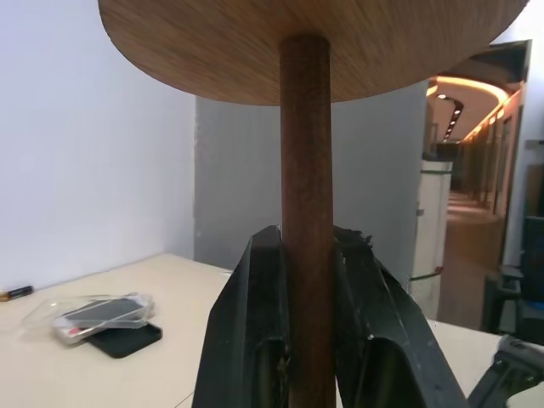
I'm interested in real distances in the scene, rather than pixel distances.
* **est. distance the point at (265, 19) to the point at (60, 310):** 529 mm
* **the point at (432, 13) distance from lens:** 77 mm
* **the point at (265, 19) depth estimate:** 78 mm
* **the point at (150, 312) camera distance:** 520 mm
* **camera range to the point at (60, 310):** 472 mm
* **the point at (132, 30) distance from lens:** 85 mm
